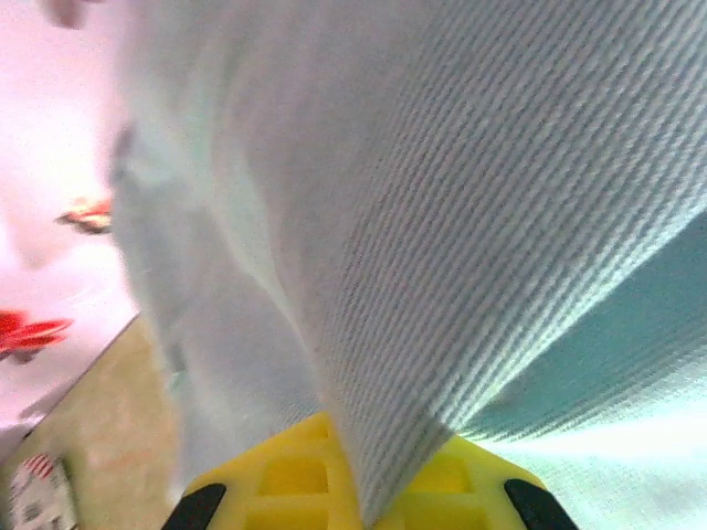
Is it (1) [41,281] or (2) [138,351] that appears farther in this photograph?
(2) [138,351]

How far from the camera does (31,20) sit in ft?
0.679

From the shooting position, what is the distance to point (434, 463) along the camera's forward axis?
70 mm

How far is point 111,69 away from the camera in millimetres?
241

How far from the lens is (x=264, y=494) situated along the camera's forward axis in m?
0.063

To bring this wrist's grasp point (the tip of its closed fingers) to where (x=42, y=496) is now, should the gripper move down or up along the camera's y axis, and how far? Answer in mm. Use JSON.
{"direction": "down", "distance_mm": 197}

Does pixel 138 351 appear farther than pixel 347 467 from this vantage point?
Yes

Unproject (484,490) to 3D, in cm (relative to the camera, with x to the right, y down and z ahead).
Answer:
(1.8, 3.2, 6.0)

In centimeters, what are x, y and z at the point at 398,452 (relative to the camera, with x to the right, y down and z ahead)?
(0.6, 2.7, 6.1)

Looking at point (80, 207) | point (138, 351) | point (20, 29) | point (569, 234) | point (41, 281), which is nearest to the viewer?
point (569, 234)

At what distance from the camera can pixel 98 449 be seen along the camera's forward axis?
17.17 inches

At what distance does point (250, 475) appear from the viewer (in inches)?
2.59

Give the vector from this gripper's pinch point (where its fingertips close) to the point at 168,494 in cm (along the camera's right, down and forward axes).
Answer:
(-16.8, 16.6, 28.4)

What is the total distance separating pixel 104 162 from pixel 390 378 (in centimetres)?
29.3

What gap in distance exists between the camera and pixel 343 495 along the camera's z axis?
0.060 m

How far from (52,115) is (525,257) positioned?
0.936 feet

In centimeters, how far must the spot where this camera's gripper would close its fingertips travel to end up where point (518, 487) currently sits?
3.9

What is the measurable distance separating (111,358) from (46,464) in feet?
0.432

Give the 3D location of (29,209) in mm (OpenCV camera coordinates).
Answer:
(-218, -38, 284)

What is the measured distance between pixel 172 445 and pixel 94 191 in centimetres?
23.0

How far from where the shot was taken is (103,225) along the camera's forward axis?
32.4 centimetres

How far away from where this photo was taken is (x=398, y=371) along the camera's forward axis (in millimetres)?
63

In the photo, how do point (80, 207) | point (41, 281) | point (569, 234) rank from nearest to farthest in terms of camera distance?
point (569, 234) < point (80, 207) < point (41, 281)

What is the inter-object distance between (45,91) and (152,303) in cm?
13.0

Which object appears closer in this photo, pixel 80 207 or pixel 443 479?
pixel 443 479

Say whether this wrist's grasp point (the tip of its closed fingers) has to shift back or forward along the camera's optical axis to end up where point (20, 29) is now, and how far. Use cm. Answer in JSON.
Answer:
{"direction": "forward", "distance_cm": 11.5}

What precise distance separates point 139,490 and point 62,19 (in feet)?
1.261
